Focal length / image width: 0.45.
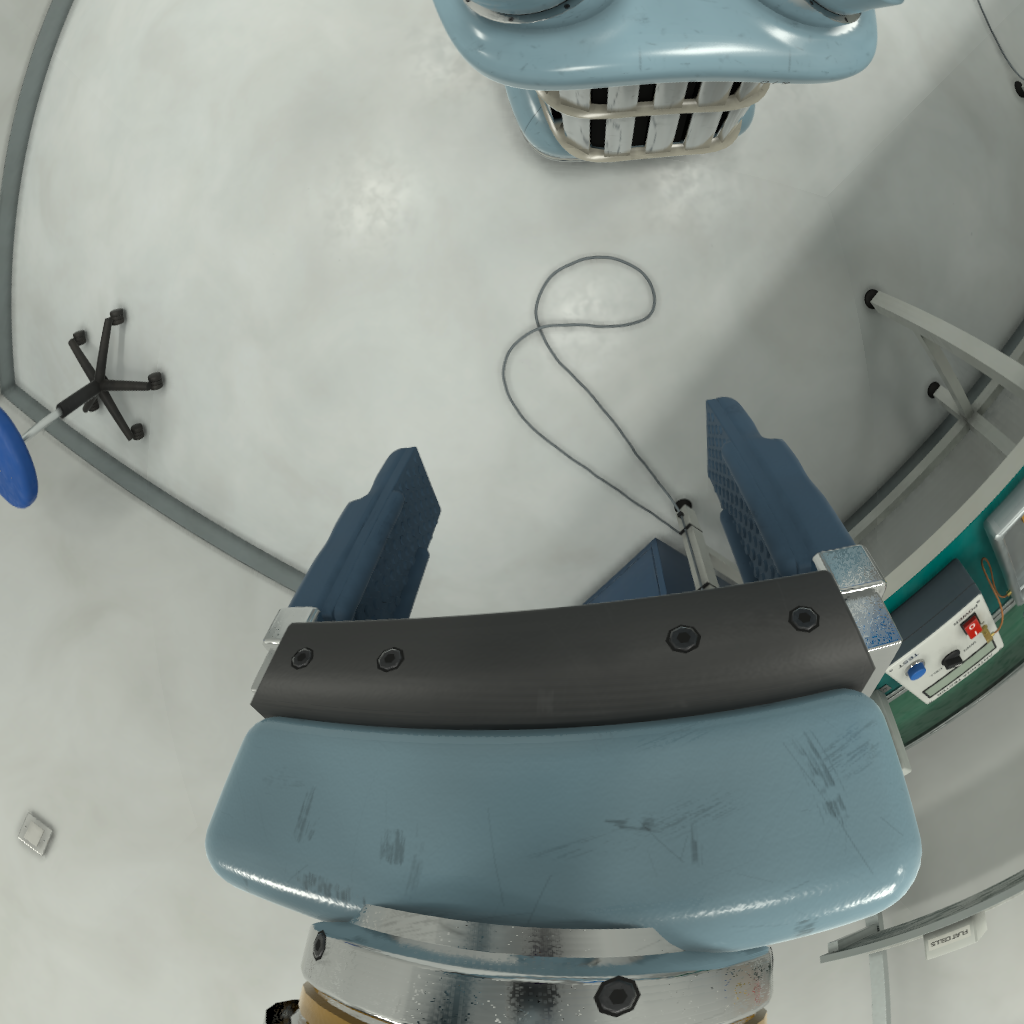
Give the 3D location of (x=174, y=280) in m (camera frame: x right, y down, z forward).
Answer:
(-0.936, -0.642, 0.939)

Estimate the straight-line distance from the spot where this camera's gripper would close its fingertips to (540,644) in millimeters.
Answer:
96

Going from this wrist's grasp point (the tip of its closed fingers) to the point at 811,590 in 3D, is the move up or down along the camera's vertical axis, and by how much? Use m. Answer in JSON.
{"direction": "down", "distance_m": 0.029}

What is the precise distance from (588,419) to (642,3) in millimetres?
912

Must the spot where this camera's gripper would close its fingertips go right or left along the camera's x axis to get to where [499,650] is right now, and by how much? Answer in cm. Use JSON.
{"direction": "left", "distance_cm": 1.9}

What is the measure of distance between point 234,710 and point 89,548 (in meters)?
0.75

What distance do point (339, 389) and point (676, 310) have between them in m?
0.85

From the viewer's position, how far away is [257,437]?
1.24 metres

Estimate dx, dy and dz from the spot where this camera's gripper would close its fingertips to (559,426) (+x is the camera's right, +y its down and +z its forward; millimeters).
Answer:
(100, -193, 982)

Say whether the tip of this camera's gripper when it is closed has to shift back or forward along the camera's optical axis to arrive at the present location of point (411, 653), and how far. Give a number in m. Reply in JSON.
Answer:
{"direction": "back", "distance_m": 0.084}

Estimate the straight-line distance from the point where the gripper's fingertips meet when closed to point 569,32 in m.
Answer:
0.47

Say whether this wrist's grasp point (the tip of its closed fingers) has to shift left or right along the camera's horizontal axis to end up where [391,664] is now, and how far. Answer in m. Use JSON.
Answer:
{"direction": "left", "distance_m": 0.035}

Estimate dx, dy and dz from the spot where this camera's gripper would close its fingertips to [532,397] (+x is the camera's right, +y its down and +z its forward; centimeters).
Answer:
(3.2, -25.7, 94.2)

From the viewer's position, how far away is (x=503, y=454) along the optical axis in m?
1.20

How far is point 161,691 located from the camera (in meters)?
1.01

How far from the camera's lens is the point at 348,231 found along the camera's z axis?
2.870 ft

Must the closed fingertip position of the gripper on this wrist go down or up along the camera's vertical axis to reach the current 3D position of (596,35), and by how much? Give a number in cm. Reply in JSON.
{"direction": "up", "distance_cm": 45.2}

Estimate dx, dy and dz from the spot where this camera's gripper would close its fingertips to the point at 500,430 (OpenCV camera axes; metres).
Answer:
(-0.046, -0.187, 1.005)

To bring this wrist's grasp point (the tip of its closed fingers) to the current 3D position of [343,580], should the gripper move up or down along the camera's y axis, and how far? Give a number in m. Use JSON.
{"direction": "down", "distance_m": 0.034}

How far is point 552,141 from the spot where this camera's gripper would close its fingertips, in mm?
781
